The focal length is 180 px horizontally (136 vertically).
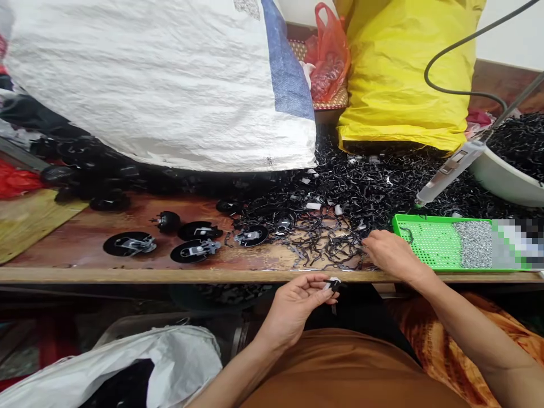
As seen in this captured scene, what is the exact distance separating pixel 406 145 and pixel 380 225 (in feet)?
0.98

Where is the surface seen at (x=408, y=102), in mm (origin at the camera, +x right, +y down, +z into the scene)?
(314, -334, 348)

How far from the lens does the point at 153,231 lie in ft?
1.43

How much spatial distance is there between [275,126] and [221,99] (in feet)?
0.29

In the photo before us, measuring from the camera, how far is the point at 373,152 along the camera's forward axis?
0.42m

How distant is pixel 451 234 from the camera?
283 mm

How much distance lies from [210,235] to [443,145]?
1.804 feet

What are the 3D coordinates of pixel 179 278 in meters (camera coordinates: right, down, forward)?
(-0.126, 0.149, 0.352)

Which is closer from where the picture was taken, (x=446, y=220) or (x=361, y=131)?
(x=446, y=220)

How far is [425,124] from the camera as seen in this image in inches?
14.12

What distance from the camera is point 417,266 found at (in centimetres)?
19.4

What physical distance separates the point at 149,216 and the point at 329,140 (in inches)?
18.47

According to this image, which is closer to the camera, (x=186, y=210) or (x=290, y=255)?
(x=290, y=255)

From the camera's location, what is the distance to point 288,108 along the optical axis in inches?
14.27

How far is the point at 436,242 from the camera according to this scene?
0.918ft

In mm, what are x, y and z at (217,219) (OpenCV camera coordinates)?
(-98, 40, 433)

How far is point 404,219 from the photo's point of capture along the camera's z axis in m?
0.31

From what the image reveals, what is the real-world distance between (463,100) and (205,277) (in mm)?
774

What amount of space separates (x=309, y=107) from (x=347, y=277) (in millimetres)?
450

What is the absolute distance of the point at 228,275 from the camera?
1.098ft

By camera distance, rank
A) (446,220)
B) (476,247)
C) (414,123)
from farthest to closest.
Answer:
(414,123)
(446,220)
(476,247)

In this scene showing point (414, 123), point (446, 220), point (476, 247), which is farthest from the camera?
point (414, 123)

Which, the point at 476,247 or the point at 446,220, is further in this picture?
the point at 446,220
